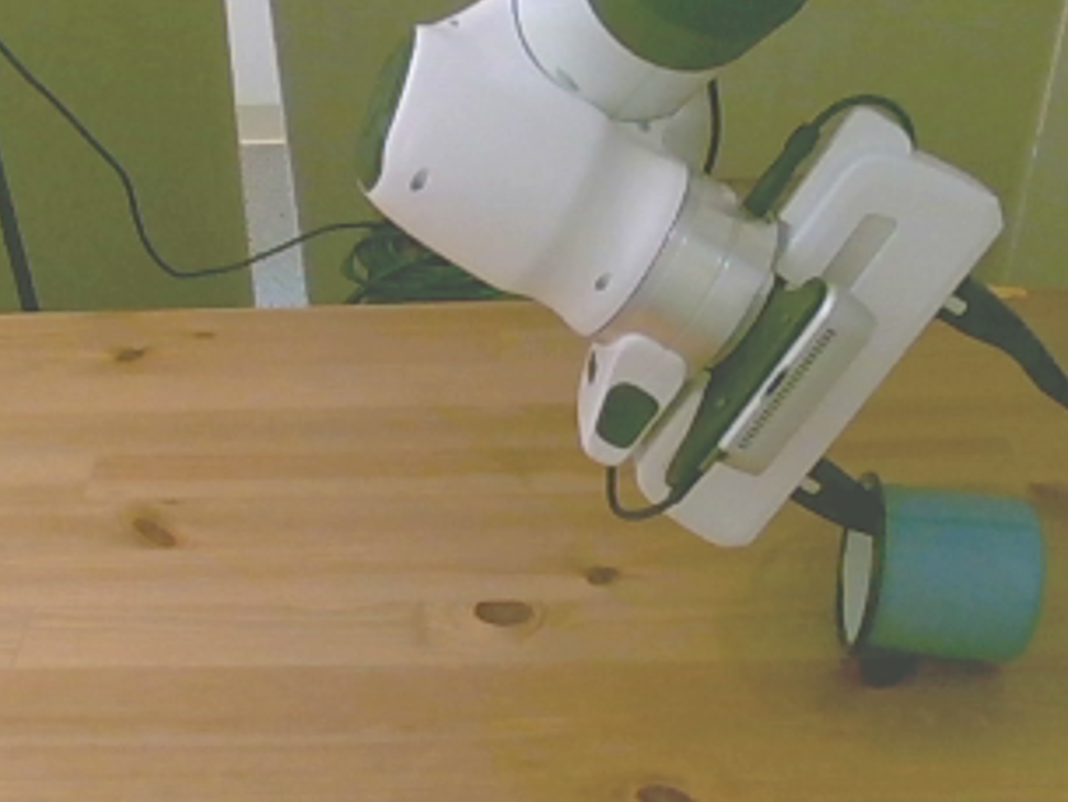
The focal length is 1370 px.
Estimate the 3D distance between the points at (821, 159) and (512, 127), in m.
0.134
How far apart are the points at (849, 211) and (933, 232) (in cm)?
3.7
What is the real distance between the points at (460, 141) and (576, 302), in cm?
8.6
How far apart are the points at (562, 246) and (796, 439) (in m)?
0.150
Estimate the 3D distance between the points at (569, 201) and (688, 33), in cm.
8.0
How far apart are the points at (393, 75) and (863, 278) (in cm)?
21.7
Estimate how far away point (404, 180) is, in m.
0.559
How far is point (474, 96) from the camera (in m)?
0.552
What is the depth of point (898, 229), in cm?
57.5
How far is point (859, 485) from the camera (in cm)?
63.9
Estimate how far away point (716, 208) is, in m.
0.574
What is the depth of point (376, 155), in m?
0.565
